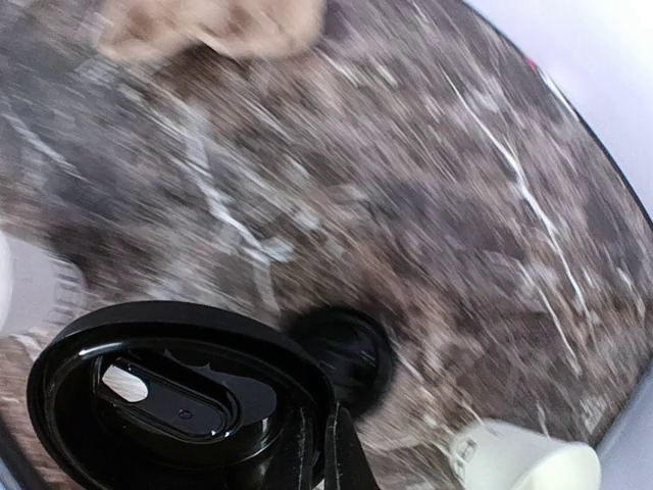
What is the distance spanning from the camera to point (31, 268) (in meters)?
0.196

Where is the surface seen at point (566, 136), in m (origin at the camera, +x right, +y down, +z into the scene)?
(0.278, -0.122, 0.308)

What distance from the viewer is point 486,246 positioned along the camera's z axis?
283 mm

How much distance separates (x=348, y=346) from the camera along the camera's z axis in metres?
0.233

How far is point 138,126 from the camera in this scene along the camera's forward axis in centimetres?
28.8

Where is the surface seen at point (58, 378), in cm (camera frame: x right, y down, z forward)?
(-6.4, 3.3, 6.6)

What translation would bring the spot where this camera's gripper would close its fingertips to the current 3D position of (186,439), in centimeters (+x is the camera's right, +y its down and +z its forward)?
(-4.4, 1.2, 0.5)

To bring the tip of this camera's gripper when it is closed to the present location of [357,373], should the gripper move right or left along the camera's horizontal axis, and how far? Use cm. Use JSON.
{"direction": "right", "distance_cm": 2.8}

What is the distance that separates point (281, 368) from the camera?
0.258 ft

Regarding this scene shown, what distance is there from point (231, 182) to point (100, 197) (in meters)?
0.127

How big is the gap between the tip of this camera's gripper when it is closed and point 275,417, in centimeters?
1.4

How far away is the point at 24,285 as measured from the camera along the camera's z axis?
0.606ft

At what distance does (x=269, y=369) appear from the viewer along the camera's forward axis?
7.7cm

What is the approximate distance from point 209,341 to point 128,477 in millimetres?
75

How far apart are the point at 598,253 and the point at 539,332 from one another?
11.8 centimetres

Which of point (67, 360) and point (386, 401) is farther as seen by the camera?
point (386, 401)

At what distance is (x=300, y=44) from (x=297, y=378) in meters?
0.272

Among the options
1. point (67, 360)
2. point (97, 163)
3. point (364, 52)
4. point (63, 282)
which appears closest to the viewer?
point (67, 360)

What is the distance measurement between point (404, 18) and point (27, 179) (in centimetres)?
44.1

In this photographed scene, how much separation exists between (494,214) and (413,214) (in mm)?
80

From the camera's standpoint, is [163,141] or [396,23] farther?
[396,23]

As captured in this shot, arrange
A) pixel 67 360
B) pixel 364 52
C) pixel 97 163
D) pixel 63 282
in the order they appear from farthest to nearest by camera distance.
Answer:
1. pixel 364 52
2. pixel 97 163
3. pixel 63 282
4. pixel 67 360

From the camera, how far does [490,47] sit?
32.1 centimetres

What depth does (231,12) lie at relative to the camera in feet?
0.923

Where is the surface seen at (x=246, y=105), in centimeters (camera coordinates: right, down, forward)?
(-6.4, -12.6, 29.4)

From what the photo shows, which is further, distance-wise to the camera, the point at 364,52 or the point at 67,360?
the point at 364,52

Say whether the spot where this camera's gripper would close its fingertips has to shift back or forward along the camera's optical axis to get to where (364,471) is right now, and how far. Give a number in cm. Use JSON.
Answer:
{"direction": "back", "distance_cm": 3.2}
